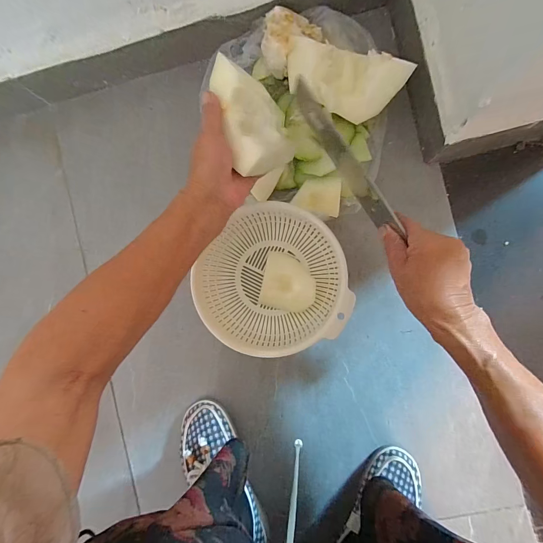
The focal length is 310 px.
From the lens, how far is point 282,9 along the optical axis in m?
0.441

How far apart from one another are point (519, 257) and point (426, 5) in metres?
0.386

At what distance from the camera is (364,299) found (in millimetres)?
488

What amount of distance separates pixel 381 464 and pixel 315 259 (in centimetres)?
32.2

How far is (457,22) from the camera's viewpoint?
1.213 ft

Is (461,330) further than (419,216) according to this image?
No

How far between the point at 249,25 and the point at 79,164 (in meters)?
0.354

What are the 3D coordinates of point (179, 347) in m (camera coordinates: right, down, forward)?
(-0.153, 0.126, 0.512)

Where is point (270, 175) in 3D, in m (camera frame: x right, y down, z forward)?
(-0.001, -0.148, 0.476)

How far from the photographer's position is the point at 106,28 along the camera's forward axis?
43.0cm

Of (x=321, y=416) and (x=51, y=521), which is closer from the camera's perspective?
(x=51, y=521)

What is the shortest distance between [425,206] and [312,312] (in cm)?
25.0

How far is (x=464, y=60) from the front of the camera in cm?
37.1

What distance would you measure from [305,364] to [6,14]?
0.625 meters

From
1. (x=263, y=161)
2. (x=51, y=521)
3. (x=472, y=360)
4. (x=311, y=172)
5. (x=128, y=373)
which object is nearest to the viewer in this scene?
(x=51, y=521)

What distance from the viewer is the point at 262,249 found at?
19.65 inches

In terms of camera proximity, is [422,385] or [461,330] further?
[422,385]

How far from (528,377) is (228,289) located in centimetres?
38.0

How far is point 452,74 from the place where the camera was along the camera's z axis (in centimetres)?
38.9

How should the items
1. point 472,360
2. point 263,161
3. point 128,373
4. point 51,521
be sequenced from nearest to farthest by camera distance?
point 51,521
point 472,360
point 263,161
point 128,373

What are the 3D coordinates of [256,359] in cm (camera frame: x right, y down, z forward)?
(-2.4, 14.4, 50.5)

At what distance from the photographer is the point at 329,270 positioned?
1.571 feet

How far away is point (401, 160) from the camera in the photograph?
1.655 ft
